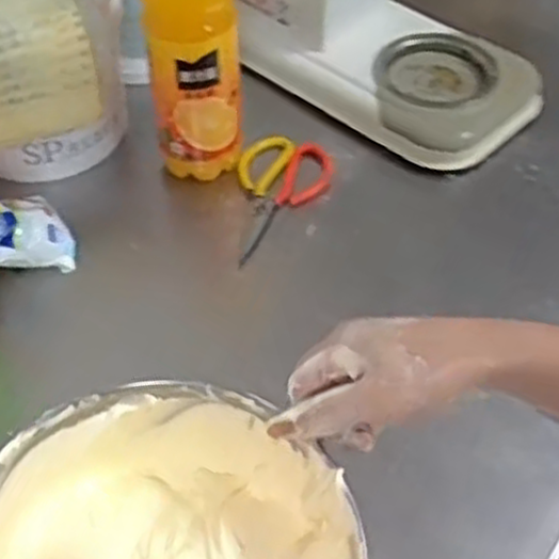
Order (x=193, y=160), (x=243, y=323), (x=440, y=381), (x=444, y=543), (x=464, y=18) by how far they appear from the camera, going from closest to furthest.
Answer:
(x=440, y=381)
(x=444, y=543)
(x=243, y=323)
(x=193, y=160)
(x=464, y=18)

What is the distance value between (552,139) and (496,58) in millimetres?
117

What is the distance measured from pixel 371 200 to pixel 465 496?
14.25 inches

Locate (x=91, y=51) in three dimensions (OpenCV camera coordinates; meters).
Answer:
(-0.182, -0.219, 0.809)

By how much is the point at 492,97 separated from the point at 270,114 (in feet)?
0.892

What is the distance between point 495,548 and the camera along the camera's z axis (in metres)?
0.677

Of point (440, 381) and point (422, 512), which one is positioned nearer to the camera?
point (440, 381)

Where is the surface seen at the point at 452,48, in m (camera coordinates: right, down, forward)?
(0.213, -0.284, 1.056)

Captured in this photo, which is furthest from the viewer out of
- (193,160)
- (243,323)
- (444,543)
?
(193,160)

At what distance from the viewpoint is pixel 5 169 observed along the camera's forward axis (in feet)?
3.034

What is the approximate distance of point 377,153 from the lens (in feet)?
3.200

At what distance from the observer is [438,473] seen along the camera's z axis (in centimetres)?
72.2

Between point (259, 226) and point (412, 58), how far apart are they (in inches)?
12.75

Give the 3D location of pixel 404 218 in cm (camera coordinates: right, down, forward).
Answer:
(13.7, -6.7, 93.9)

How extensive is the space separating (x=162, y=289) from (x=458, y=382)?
426 mm

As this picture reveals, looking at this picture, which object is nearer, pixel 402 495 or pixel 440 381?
pixel 440 381

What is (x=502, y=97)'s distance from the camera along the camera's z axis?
1.020 meters

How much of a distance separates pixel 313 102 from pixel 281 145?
0.083 m

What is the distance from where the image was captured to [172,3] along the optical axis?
778 mm

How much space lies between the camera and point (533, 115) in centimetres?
103.0

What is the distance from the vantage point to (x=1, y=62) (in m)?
0.786

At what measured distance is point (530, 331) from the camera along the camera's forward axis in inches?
17.82

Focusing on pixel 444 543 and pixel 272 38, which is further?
pixel 272 38
